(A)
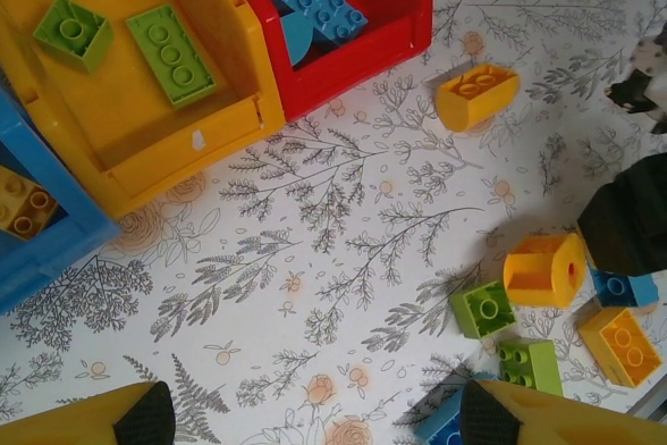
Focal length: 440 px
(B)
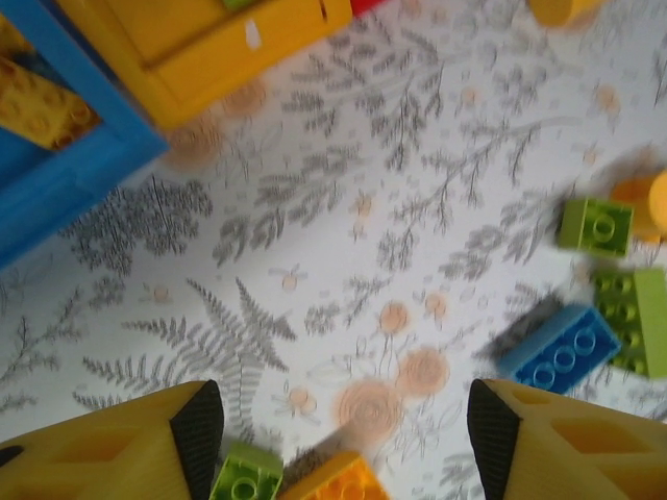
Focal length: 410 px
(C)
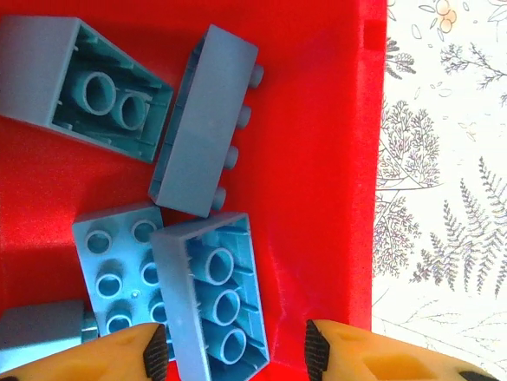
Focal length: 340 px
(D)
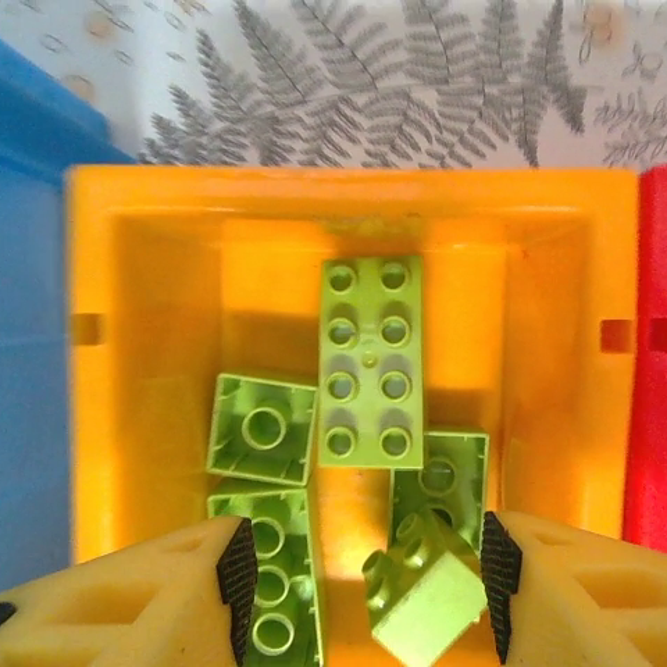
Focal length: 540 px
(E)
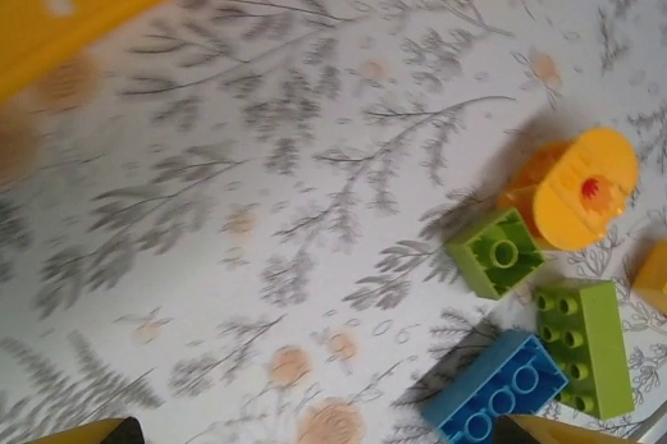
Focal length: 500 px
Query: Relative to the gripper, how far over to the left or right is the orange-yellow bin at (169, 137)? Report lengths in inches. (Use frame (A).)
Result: 3.1 left
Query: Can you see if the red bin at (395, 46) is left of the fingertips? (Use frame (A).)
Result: No.
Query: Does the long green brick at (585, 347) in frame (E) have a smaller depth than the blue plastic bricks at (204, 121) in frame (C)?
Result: No.
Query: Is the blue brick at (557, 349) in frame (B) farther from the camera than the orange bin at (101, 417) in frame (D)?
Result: Yes.
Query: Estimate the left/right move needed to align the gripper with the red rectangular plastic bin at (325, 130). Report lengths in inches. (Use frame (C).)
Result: 1.0 right
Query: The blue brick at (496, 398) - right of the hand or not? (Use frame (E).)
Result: Yes.
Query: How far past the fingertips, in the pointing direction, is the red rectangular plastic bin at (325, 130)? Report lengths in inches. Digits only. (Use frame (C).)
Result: 1.1
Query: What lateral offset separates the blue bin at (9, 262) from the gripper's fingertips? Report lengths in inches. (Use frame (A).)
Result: 5.7 left
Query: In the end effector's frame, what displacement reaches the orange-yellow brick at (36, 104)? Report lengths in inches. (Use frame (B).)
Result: 6.2 left / 1.9 up / 5.9 forward
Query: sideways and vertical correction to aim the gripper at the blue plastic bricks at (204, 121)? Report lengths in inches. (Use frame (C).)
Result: 0.4 left / 1.9 up
